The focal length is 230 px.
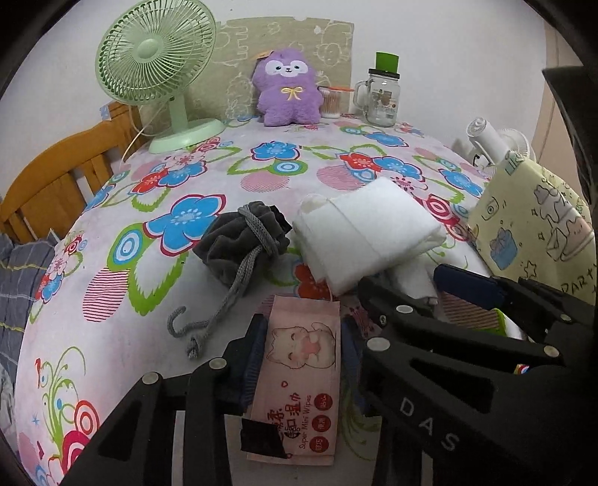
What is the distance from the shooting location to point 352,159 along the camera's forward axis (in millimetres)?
288

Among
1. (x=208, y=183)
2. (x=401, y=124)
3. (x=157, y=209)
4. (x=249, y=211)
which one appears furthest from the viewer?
(x=401, y=124)

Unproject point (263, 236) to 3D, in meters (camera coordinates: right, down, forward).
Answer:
(-0.022, -0.015, 0.135)

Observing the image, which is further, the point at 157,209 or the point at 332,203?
the point at 157,209

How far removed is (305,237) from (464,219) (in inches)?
7.35

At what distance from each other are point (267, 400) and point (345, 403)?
0.130 feet

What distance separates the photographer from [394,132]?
419 millimetres

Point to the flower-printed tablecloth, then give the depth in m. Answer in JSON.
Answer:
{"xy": [123, 310], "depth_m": 0.129}

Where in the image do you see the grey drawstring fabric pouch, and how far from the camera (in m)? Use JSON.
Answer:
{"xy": [239, 239], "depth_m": 0.133}

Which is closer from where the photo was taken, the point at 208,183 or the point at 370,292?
the point at 370,292

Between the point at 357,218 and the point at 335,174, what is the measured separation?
13.3cm

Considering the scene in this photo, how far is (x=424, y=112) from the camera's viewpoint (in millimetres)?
544

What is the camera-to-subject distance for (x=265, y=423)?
0.268 ft

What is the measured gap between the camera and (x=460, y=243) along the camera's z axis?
7.02 inches

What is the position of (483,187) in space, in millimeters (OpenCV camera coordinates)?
(296, -121, 273)

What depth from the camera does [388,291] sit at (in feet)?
0.34

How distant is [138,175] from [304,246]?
32.3 centimetres

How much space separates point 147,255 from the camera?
16.5 cm

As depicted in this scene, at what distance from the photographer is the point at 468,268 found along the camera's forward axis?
157 millimetres
